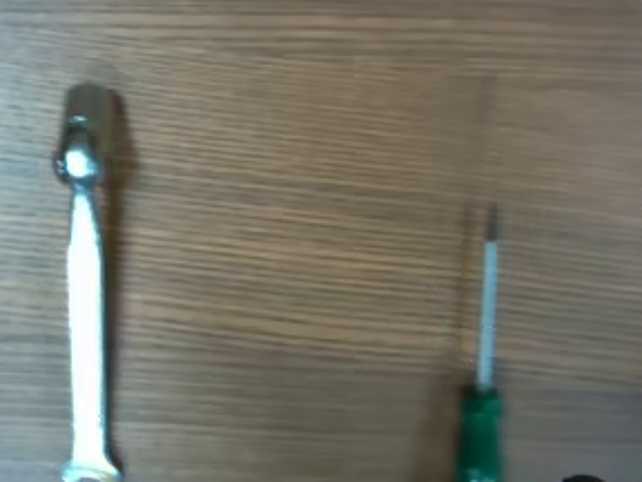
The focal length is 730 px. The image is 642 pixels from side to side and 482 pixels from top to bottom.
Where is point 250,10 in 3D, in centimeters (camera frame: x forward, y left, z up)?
(23.9, 2.4, 7.6)

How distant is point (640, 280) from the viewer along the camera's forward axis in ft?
0.896

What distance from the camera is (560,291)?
0.269 metres

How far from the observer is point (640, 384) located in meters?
0.278

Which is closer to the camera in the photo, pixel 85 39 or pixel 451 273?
pixel 85 39

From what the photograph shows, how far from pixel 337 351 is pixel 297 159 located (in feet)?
0.224

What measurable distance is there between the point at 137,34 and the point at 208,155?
4.6 centimetres

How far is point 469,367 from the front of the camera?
10.48 inches

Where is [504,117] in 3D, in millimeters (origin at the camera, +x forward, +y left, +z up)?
(258, -61, 42)

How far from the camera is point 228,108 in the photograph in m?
0.241

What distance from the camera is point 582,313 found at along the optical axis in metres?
0.271

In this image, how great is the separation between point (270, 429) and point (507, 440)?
0.086 metres

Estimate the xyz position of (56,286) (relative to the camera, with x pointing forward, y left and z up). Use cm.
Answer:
(23.7, 9.0, -1.6)

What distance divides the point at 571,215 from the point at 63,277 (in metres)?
0.177

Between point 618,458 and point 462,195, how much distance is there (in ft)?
0.376

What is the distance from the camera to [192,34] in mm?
236

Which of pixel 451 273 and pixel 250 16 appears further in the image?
pixel 451 273

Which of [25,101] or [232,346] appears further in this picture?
[232,346]

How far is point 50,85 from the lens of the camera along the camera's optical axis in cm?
23.0

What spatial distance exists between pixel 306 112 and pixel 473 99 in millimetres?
57

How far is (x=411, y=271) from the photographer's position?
25.8 centimetres
